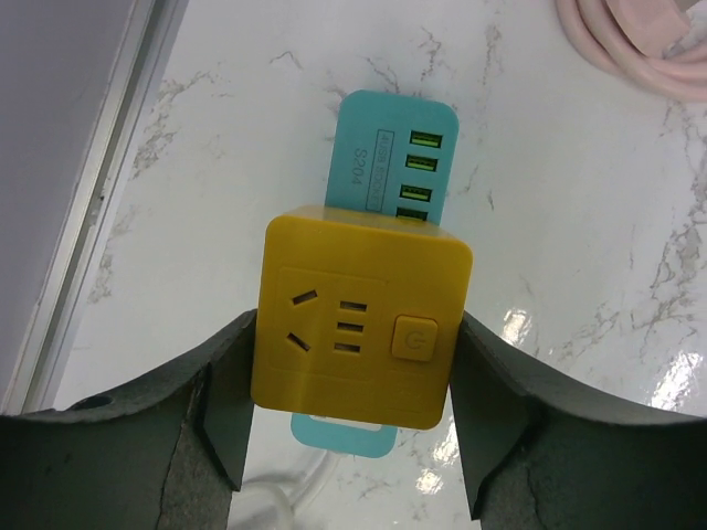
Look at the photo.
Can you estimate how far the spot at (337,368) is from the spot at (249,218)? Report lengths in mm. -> 115 mm
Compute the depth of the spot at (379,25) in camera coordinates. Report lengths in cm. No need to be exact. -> 20 cm
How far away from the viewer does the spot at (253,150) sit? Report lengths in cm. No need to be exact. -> 21 cm
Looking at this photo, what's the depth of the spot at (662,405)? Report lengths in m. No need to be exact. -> 0.22 m
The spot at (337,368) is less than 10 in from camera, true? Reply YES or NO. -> YES
